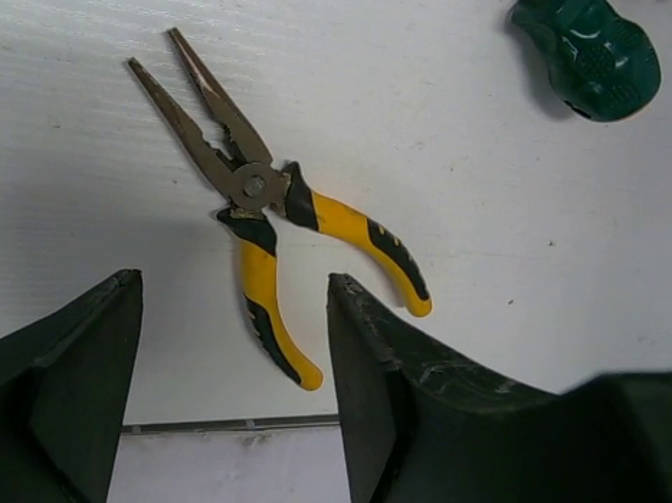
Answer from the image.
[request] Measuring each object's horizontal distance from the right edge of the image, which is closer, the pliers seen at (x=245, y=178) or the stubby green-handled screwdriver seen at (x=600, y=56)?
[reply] the stubby green-handled screwdriver
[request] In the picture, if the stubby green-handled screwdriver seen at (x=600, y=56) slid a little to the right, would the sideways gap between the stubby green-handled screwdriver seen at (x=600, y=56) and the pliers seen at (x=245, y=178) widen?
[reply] yes
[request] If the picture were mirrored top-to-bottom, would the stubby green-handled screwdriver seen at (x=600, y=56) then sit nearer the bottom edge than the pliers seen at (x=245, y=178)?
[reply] yes
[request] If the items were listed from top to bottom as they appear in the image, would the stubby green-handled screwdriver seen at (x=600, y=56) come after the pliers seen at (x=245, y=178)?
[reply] no
